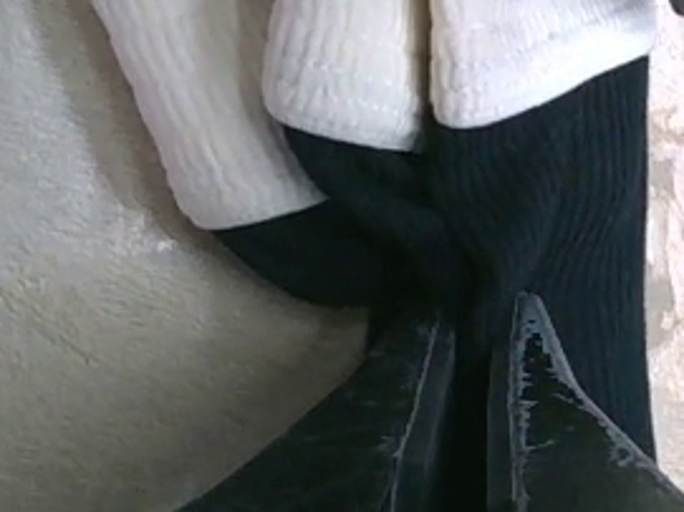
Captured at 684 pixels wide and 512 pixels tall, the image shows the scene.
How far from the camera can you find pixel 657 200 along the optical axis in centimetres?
18.6

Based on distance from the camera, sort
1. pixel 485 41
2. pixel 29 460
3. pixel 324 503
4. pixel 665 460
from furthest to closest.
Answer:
pixel 665 460
pixel 29 460
pixel 485 41
pixel 324 503

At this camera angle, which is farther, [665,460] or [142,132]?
[665,460]

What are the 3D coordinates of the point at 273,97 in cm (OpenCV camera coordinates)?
(-0.7, -1.7, 12.0)

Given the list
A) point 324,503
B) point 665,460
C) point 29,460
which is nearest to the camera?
point 324,503

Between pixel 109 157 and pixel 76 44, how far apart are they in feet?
0.046

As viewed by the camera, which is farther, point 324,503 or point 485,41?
point 485,41

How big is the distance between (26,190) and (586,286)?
0.071m

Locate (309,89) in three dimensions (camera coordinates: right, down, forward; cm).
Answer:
(-0.3, -1.8, 11.8)

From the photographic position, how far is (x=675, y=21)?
0.182 m

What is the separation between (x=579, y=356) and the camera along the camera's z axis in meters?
0.151

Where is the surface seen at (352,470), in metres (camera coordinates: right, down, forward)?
(0.001, 0.016, 0.088)

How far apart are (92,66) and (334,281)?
0.130 ft

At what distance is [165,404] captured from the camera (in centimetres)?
14.5

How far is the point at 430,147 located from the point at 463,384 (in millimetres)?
27

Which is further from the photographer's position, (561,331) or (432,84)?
(561,331)

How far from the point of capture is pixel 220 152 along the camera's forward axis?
129 millimetres

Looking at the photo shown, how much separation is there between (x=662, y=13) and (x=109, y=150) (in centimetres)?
9.7

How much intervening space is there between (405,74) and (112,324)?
0.161 feet

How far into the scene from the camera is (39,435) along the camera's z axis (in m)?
0.138

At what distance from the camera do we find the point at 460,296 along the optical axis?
13.3 cm

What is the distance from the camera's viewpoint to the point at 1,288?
0.437 ft

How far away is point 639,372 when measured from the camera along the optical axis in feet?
0.533
